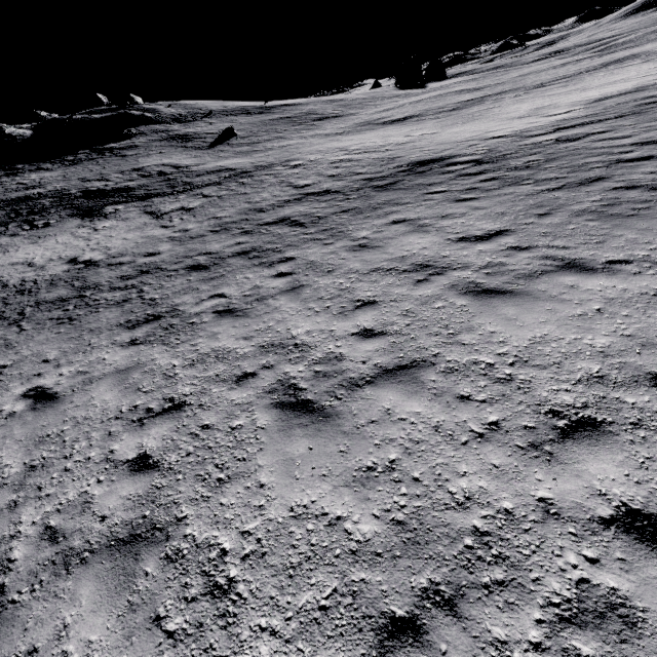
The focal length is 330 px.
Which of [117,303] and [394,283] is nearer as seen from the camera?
[394,283]

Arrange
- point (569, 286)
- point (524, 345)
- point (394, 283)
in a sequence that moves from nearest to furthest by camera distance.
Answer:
point (524, 345)
point (569, 286)
point (394, 283)

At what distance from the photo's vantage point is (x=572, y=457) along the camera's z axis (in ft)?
11.3

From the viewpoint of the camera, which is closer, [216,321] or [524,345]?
[524,345]

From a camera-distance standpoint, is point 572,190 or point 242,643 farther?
point 572,190

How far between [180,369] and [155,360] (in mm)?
899

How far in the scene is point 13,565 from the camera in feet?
13.0

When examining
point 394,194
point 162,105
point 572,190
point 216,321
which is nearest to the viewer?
point 216,321

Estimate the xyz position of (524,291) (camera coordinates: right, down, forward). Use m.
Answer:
(3.55, -0.68, 5.97)

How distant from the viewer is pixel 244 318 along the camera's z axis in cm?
764

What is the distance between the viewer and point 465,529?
315cm

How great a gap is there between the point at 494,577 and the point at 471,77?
8538 centimetres

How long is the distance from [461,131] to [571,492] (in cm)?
2322

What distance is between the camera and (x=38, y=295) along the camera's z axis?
1241 cm

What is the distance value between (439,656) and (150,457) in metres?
4.24

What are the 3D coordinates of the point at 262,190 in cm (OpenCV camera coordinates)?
(-379, -789, 1878)

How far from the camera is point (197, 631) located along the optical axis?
2994 millimetres

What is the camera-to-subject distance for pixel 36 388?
288 inches

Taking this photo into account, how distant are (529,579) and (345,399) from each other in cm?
275

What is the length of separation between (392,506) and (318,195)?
14608 mm

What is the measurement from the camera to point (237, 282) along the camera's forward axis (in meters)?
9.52

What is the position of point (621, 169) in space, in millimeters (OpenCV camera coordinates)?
(8511, -4606, 9539)

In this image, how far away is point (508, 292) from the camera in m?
6.05
